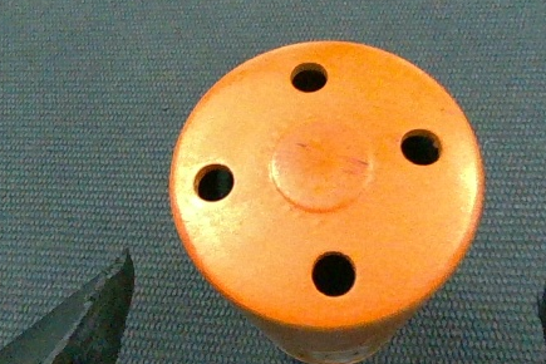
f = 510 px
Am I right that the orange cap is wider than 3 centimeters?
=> yes
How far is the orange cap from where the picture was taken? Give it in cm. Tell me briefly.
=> The estimated depth of the orange cap from the camera is 7.3 centimeters.
